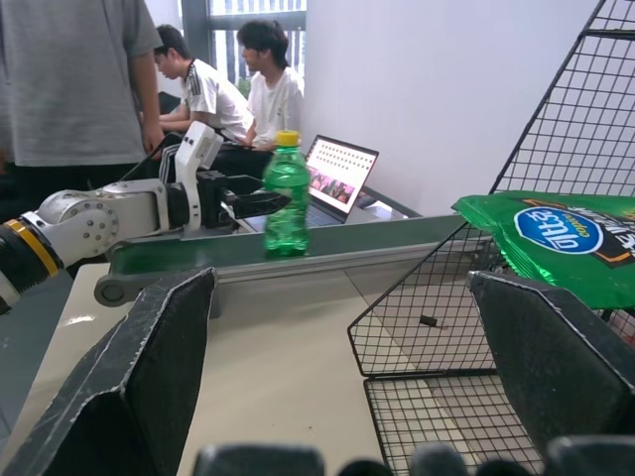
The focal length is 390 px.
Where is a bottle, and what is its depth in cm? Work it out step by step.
Location: (288, 178)
Endpoints: (287, 131), (287, 255)
Apparent size = 255 - 131 = 124 px
Actual size ≈ 15.7 cm
Distance = focal length * actual size / apparent size = 390 * 15.7 / 124 = 49.4 cm
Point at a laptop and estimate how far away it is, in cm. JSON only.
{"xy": [340, 166], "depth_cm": 115.0}
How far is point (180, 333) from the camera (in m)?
0.075
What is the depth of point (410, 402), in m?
0.379
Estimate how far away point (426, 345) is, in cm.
45.0
